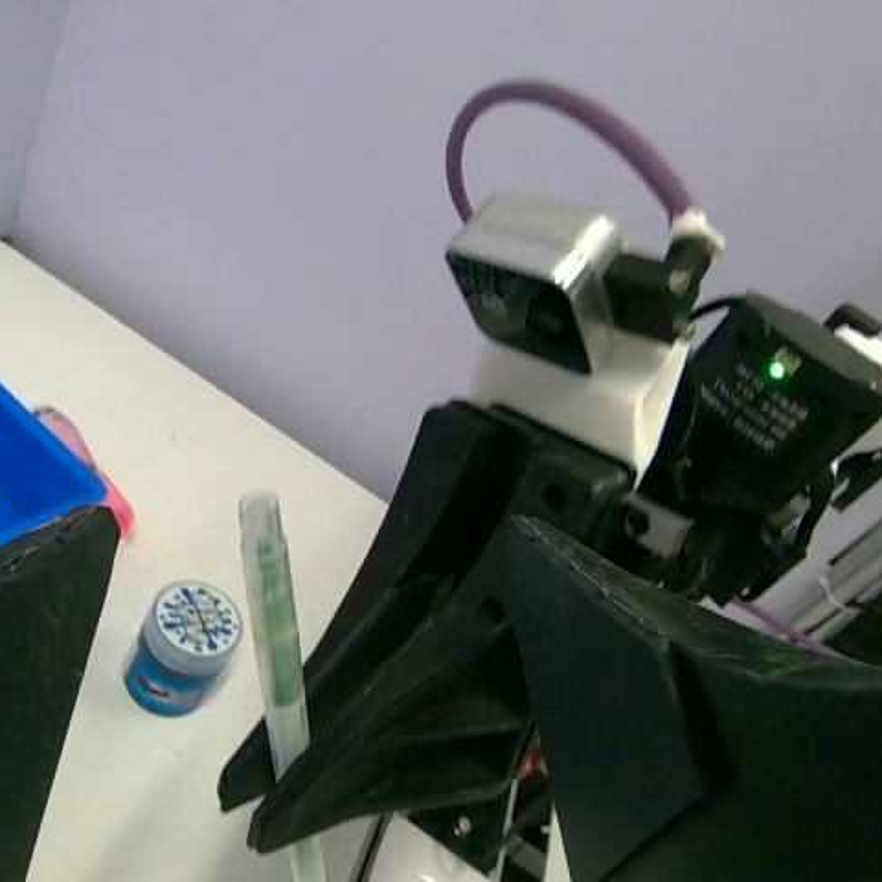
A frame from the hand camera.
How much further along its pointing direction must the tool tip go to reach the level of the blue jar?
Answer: 5.0 inches in the pointing direction.
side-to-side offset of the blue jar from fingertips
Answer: 3.4 inches to the left.
